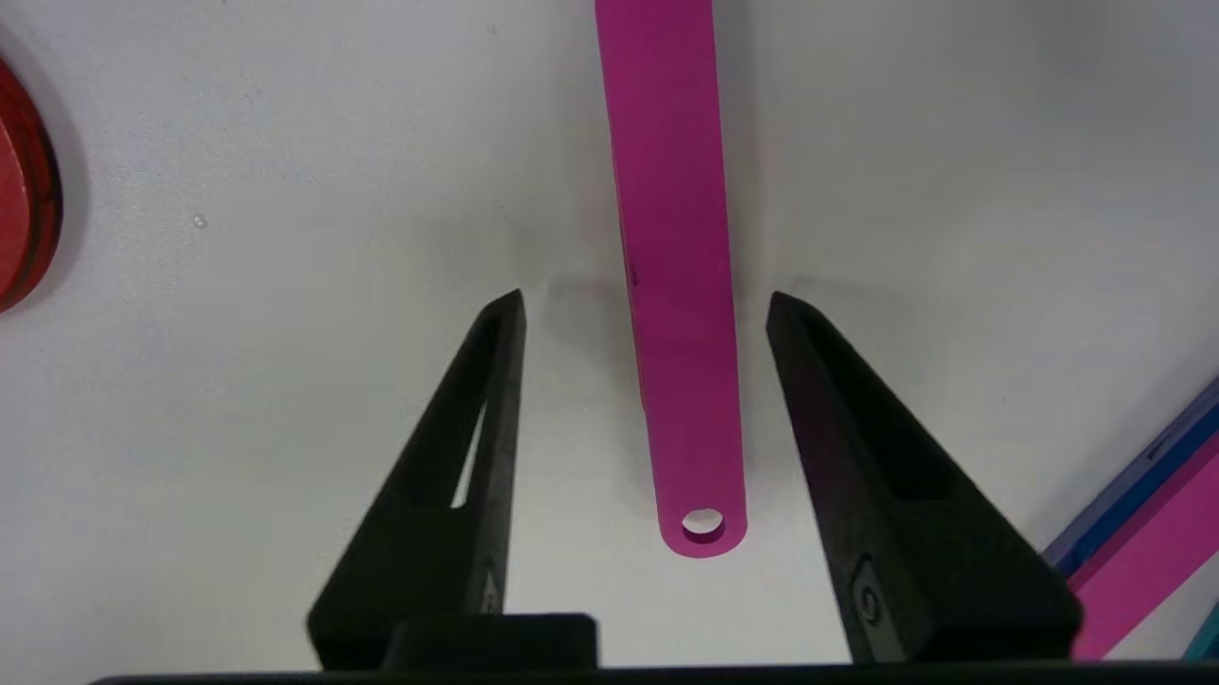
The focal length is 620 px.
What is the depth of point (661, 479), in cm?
13.4
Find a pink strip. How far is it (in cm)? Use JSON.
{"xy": [658, 34], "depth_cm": 10.3}
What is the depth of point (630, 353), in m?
0.135
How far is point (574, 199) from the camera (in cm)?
12.4
